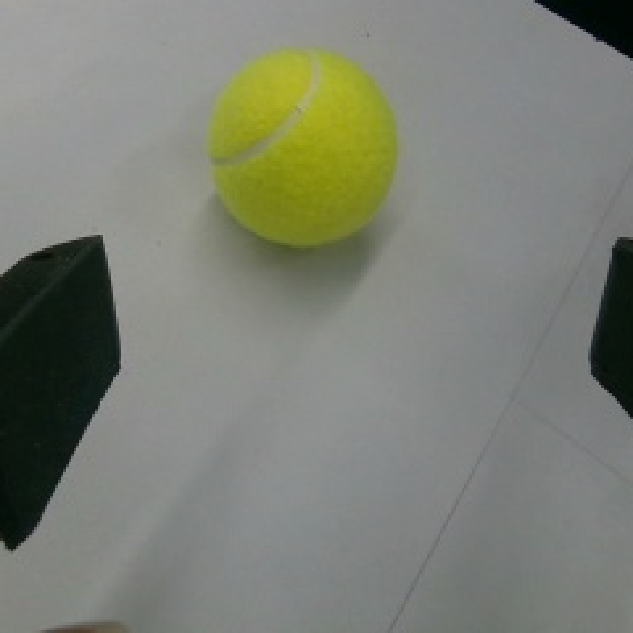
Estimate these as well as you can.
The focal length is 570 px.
Can you estimate how wide the ball near (304,127) actually is? Tell me briefly. -> The estimated width of the ball near (304,127) is 6.1 centimeters.
Find the distance between the ball near (304,127) and the camera. Tell me briefly. -> From the lens, the ball near (304,127) is about 17.2 centimeters away.
